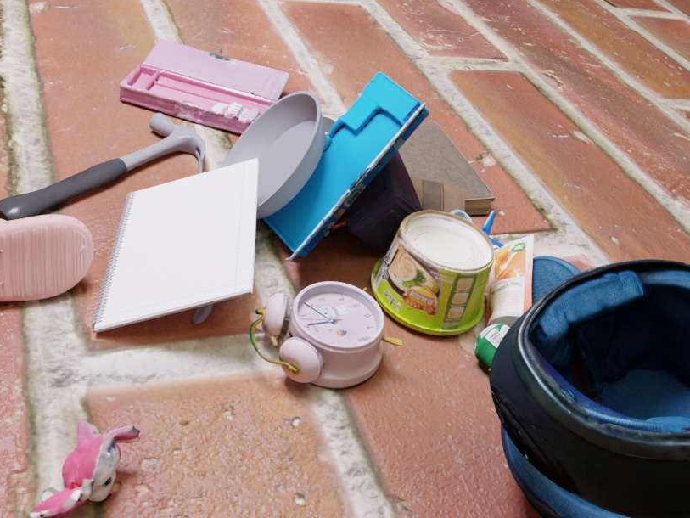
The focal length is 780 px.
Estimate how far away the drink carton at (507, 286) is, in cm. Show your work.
Opposite edges: (515, 239), (508, 325)
Physical span ≈ 10.6 cm
Apparent span = √((515 - 508)² + (325 - 239)²) = 86 px
Depth = focal length · physical span / apparent span = 780 · 10.6 / 86 = 96.1 cm
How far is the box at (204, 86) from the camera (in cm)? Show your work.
Opposite edges: (134, 69), (272, 105)
Physical span ≈ 22.7 cm
Apparent span = √((272 - 134)² + (105 - 69)²) = 143 px
Depth = focal length · physical span / apparent span = 780 · 22.7 / 143 = 123.8 cm
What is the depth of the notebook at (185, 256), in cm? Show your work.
Opposite edges: (256, 160), (94, 331)
Physical span ≈ 27.1 cm
Apparent span = √((256 - 94)² + (331 - 160)²) = 236 px
Depth = focal length · physical span / apparent span = 780 · 27.1 / 236 = 89.6 cm
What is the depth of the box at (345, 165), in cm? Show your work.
Opposite edges: (404, 88), (279, 237)
Physical span ≈ 23.9 cm
Apparent span = √((404 - 279)² + (237 - 88)²) = 194 px
Depth = focal length · physical span / apparent span = 780 · 23.9 / 194 = 96.1 cm
